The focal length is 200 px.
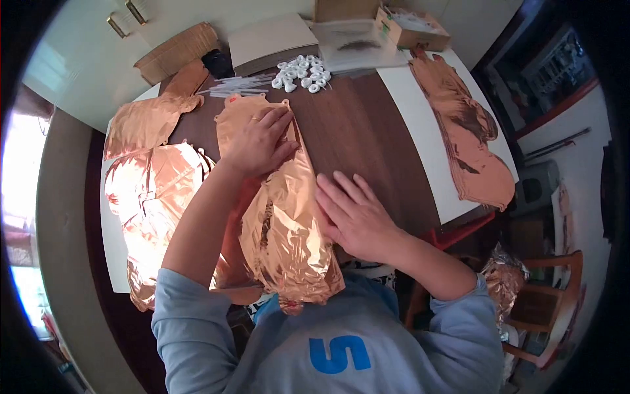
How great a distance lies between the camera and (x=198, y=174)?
34.3 cm

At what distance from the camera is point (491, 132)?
34.8cm

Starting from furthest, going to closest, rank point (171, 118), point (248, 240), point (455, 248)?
point (455, 248) → point (171, 118) → point (248, 240)

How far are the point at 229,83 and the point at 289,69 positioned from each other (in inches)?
5.41

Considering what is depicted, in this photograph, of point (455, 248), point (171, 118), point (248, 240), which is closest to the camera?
point (248, 240)

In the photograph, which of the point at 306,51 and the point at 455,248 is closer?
the point at 306,51

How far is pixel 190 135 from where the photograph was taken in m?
0.366

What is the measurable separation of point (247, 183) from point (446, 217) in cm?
37.8

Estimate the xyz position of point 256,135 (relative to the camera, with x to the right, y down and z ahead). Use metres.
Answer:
(-0.087, -0.088, 0.309)

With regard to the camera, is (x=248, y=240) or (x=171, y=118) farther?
(x=171, y=118)

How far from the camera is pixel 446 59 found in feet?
1.254

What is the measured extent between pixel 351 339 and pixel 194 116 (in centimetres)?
51.7

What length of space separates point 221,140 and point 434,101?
1.508 ft

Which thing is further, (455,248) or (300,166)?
(455,248)

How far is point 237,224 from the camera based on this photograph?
1.084 feet

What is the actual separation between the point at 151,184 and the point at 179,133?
13.0 centimetres

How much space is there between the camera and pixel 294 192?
13.11 inches

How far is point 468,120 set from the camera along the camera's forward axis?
1.134ft

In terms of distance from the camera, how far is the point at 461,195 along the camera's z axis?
32.2 centimetres

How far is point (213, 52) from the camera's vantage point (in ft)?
1.303

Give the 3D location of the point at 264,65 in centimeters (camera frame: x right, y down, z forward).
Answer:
(-10.3, -28.0, 38.1)

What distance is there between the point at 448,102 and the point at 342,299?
19.39 inches

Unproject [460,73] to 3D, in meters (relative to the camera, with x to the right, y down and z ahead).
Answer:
(0.422, -0.331, 0.374)
